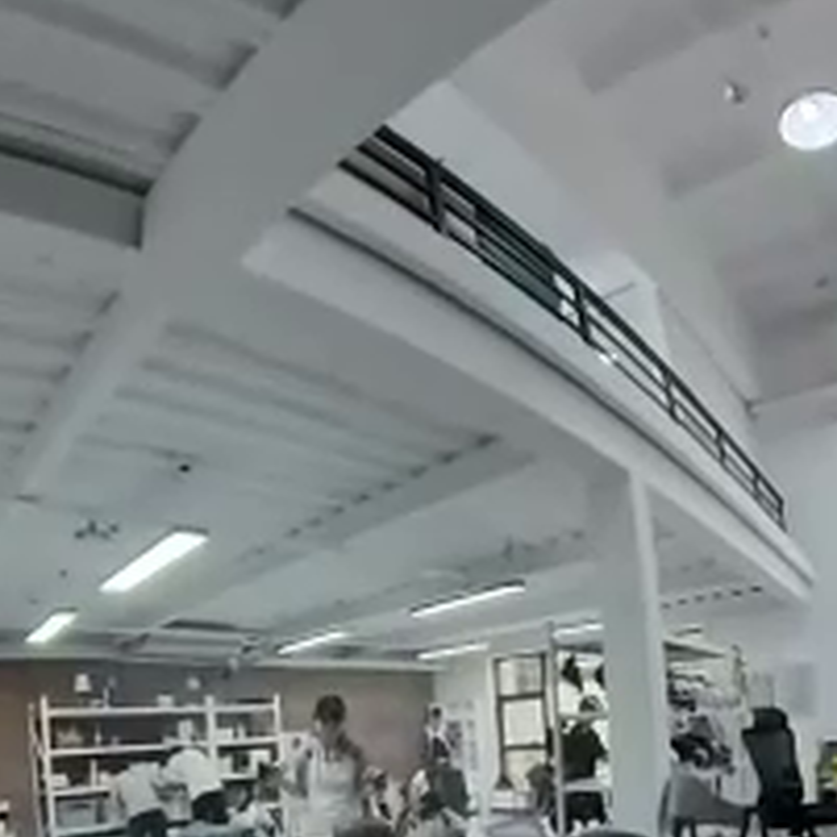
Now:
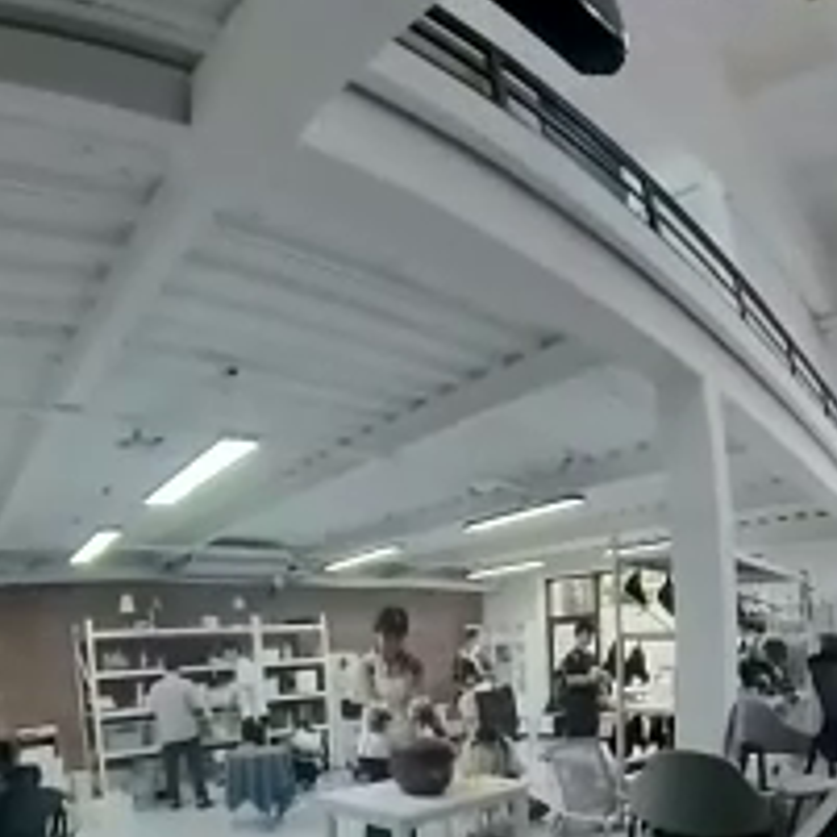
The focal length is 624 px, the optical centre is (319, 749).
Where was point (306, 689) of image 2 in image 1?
[259, 767]
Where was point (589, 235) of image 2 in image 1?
[519, 345]
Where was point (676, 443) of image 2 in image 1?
[606, 533]
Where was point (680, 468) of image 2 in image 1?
[610, 557]
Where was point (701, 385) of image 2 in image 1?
[628, 480]
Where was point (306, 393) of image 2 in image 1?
[255, 488]
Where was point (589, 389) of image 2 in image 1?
[525, 483]
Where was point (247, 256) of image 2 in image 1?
[199, 361]
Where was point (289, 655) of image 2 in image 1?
[243, 734]
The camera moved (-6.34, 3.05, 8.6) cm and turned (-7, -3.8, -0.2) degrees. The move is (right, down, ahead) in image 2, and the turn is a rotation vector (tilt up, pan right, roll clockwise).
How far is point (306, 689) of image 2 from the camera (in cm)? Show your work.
Match in image 1: (259, 767)
Lens distortion: small
Corrected for the turn = (259, 767) rotated by (7, 3.8, 0.2) degrees = (301, 691)
Shift in x = 301 − 306 = -5 px, too small to triangulate
Depth ≈ 520.4 cm
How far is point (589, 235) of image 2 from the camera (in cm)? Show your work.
Match in image 1: (519, 345)
Lens distortion: too large to triangulate
Depth ≈ 182.4 cm
